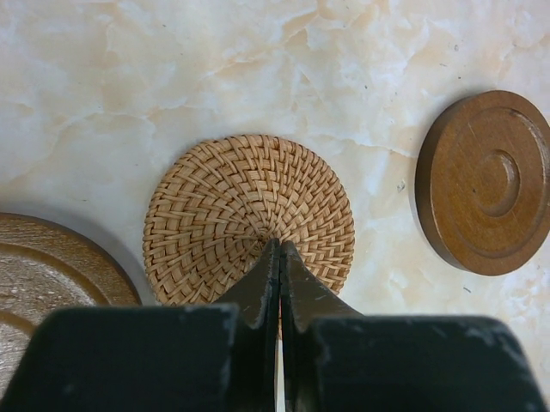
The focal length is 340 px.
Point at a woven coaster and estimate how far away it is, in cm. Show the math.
Position in the image: (232, 206)
Edges: (144, 224), (351, 210)
Apparent span = sqrt((351 - 144)^2 + (224 - 210)^2) = 207 px
Real span ≈ 9.5 cm
Depth = focal length * real span / apparent span = 340 * 9.5 / 207 = 15.6 cm
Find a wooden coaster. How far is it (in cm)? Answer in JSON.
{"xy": [485, 182], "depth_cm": 19.7}
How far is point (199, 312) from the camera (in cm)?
3.4
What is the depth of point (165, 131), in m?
0.140
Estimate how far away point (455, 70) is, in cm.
19.3
